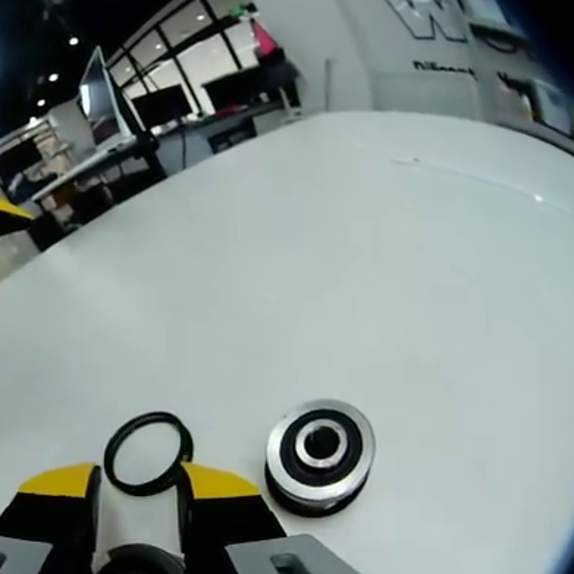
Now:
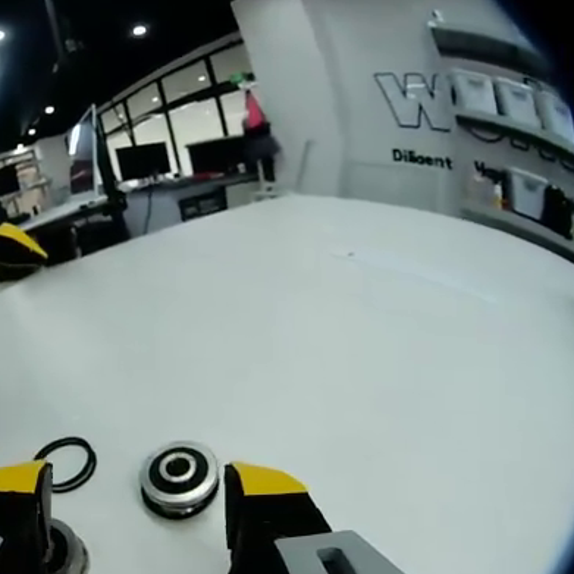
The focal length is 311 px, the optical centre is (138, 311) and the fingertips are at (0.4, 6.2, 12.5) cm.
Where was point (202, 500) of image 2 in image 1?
[358, 486]
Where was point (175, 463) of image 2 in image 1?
[316, 435]
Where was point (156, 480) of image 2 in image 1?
[291, 463]
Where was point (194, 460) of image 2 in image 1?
[343, 429]
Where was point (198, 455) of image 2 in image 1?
[347, 421]
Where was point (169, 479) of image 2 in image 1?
[311, 462]
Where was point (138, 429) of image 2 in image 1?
[237, 398]
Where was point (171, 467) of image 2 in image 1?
[310, 443]
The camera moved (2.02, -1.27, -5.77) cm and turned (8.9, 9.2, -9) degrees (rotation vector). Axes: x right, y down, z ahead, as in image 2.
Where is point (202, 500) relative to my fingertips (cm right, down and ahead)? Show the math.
In image 1: (358, 486)
Lens distortion: too large to triangulate
Estimated depth ~ 13.3 cm
Right of the camera ~ 3.2 cm
Down from the camera ~ 9.5 cm
Offset = (right, down, depth) - fingertips = (3.2, 9.5, 13.3) - (0.4, 6.2, 12.5) = (2.8, 3.3, 0.8) cm
Is that point where the fingertips would close? no
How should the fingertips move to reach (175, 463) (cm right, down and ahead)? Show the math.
In image 1: (316, 435)
Lens distortion: too large to triangulate
Estimated depth ~ 15.1 cm
Right of the camera ~ 2.0 cm
Down from the camera ~ 8.1 cm
Offset = (right, down, depth) - fingertips = (2.0, 8.1, 15.1) - (0.4, 6.2, 12.5) = (1.6, 1.9, 2.6) cm
Is that point where the fingertips would close? no
